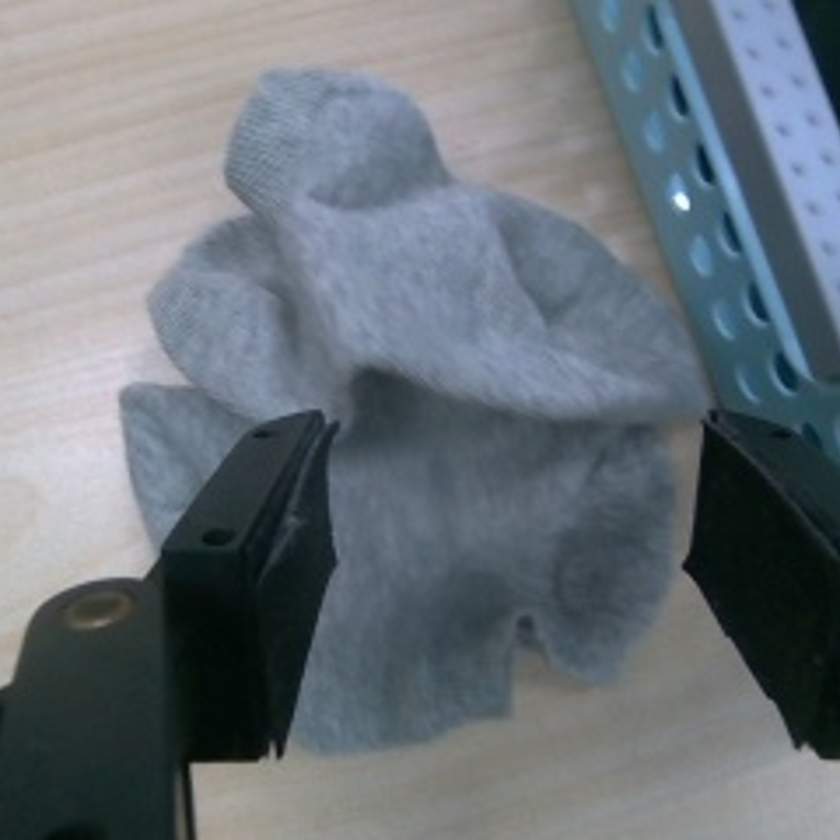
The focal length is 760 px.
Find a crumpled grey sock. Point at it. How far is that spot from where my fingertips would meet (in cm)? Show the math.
Where the fingertips would meet: at (506, 470), depth: about 11.4 cm
Crumpled grey sock: at (435, 435), depth: about 17.7 cm
Forward = object depth - fingertip depth = 17.7 - 11.4 = 6.3 cm
Right of the fingertips: about -1.1 cm
Down from the fingertips: about -0.4 cm
Total distance = sqrt(forward^2 + right^2 + down^2) = sqrt(6.3^2 + (-1.1)^2 + (-0.4)^2) = 6.4 cm
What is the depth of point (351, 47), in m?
0.187
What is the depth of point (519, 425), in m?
0.178
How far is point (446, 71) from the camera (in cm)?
18.8
